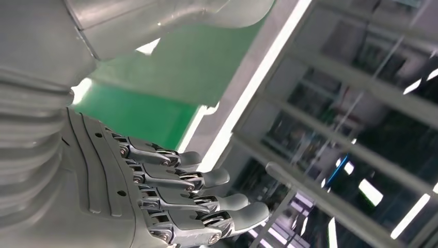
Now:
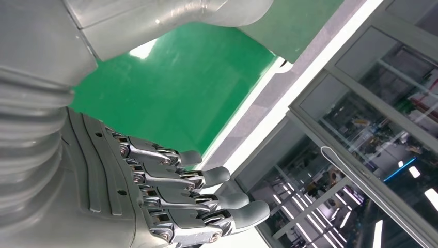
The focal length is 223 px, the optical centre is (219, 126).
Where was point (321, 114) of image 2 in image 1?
[262, 133]
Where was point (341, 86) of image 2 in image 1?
[273, 107]
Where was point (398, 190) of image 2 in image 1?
[338, 190]
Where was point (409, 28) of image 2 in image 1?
[314, 53]
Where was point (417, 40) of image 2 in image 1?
[322, 62]
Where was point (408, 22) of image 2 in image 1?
[313, 49]
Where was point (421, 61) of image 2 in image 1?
[329, 78]
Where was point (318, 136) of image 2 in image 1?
[262, 154]
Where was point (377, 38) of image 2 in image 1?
[294, 62]
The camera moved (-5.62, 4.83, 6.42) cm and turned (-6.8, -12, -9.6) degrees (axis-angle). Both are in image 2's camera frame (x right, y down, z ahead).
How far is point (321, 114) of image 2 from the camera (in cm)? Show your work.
Same point in image 1: (262, 133)
Lens distortion: small
Without the rotation = (262, 133) rotated by (6.8, 12, 9.6) degrees = (314, 118)
Parallax in x = 314 - 321 = -7 px, too small to triangulate
Estimated depth ≈ 265.0 cm
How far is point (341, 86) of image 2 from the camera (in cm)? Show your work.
Same point in image 1: (273, 107)
Lens distortion: small
Without the rotation = (273, 107) rotated by (6.8, 12, 9.6) degrees = (332, 92)
Parallax in x = 332 - 341 = -9 px, too small to triangulate
Estimated depth ≈ 252.1 cm
